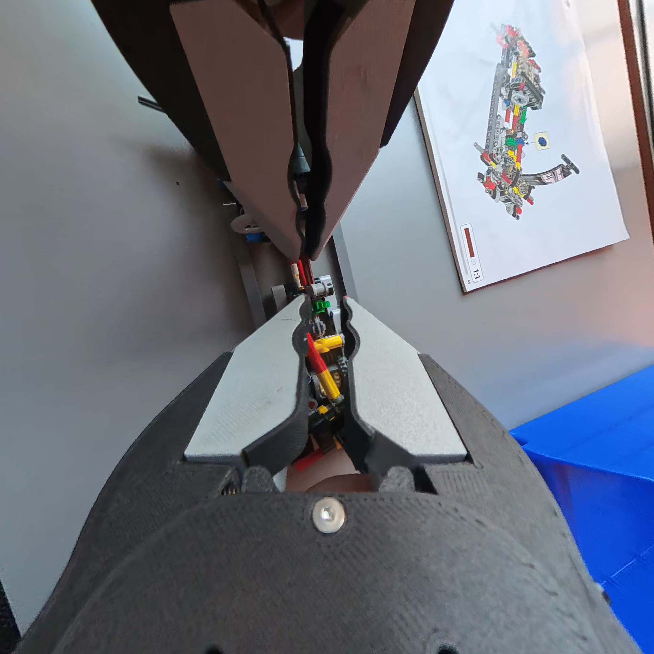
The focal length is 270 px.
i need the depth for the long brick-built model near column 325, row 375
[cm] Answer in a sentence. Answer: The camera sees the long brick-built model near column 325, row 375 at a depth of 14.2 centimeters.
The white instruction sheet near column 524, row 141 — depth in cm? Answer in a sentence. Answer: Along the camera's viewing axis, the white instruction sheet near column 524, row 141 is 23.4 centimeters out.
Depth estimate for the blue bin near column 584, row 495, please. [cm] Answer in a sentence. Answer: The distance between the camera and the blue bin near column 584, row 495 comes out to 24.6 centimeters.
